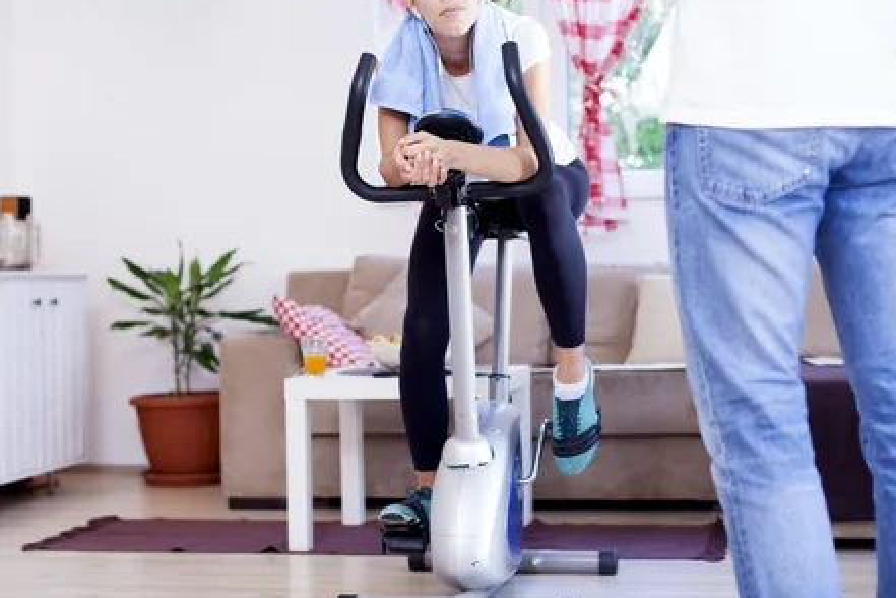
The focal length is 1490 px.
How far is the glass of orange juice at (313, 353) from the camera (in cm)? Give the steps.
Edge pixels: (312, 335), (316, 375)
Physical size ≈ 10.9 cm
Apparent size = √((316 − 312)² + (375 − 335)²) = 40 px
Distance = focal length × physical size / apparent size = 1490 × 10.9 / 40 = 406.0 cm
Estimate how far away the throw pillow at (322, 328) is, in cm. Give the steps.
Edge pixels: (274, 296), (371, 365)
Physical size ≈ 37.8 cm
Apparent size = √((371 − 274)² + (365 − 296)²) = 119 px
Distance = focal length × physical size / apparent size = 1490 × 37.8 / 119 = 473.3 cm
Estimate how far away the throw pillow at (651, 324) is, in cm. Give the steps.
Edge pixels: (654, 272), (654, 365)
Physical size ≈ 29.1 cm
Apparent size = 365 − 272 = 93 px
Distance = focal length × physical size / apparent size = 1490 × 29.1 / 93 = 466.2 cm
